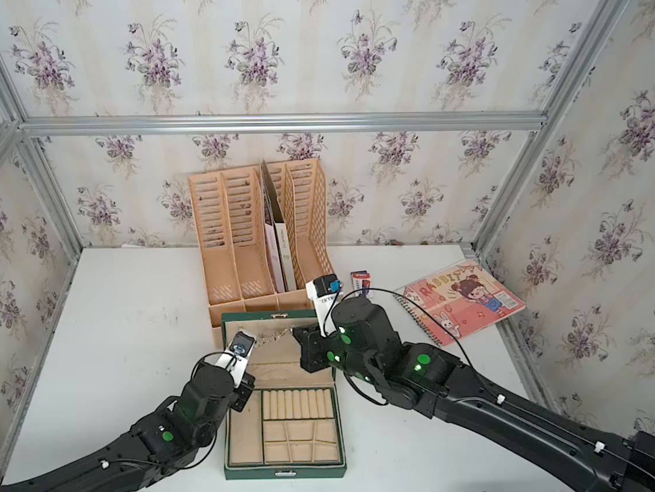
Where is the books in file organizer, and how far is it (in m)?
(280, 233), 0.868 m
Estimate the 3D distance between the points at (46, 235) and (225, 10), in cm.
70.3
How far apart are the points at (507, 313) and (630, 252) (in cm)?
31.2
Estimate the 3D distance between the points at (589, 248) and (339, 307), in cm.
67.1
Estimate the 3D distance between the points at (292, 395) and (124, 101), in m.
0.745
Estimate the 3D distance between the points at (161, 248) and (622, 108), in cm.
111.1
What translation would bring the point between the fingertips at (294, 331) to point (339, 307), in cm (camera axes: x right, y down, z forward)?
5.0, -5.2, -17.4
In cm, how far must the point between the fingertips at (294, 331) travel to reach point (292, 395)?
19.4
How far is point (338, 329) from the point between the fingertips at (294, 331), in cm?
19.8
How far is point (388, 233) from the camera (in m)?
1.250
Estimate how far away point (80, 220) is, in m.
1.195
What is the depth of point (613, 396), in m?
0.842
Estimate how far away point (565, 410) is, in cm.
95.4
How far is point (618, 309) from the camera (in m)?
0.832
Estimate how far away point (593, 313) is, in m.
0.888
